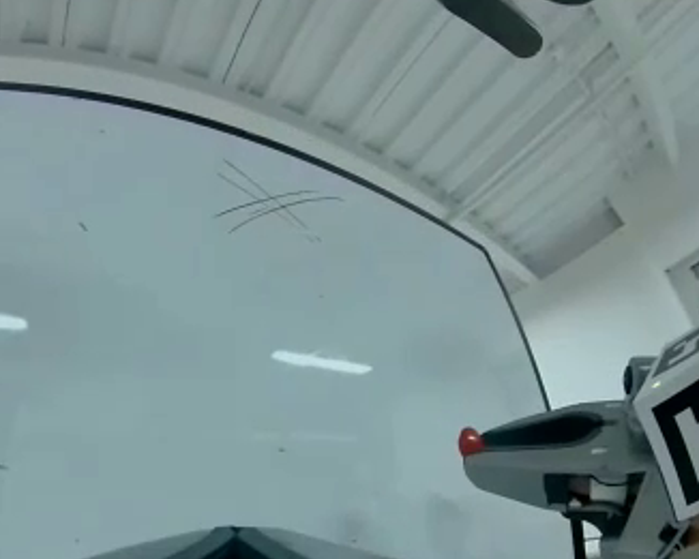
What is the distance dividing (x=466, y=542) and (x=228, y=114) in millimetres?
1801

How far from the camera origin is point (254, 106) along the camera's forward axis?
1.611 m

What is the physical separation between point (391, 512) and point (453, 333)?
304 mm

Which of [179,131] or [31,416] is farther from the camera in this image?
[179,131]

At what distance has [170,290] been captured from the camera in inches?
9.62

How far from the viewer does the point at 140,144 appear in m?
0.339

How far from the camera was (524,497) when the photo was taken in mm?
181

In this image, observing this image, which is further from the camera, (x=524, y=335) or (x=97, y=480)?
(x=524, y=335)

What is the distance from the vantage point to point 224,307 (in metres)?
0.268

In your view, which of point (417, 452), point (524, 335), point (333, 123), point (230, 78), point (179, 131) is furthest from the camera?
point (333, 123)

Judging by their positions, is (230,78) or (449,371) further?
(230,78)

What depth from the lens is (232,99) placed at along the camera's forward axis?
1.529 m

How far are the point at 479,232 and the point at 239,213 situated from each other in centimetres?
285.9

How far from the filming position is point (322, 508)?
21.2 centimetres

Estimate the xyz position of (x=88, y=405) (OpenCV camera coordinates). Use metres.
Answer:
(-0.164, 0.074, 0.150)

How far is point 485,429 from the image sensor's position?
424 mm

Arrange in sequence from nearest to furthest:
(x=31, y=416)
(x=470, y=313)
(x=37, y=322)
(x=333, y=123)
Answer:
(x=31, y=416) → (x=37, y=322) → (x=470, y=313) → (x=333, y=123)

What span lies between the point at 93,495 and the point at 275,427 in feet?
0.472

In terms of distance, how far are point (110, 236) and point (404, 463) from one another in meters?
0.351

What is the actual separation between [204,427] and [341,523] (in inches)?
5.46

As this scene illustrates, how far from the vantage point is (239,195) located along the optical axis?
38.0cm

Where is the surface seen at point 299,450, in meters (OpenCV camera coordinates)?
(-0.034, 0.134, 0.230)

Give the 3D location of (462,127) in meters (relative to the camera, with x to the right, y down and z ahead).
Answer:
(0.776, -1.024, 2.282)
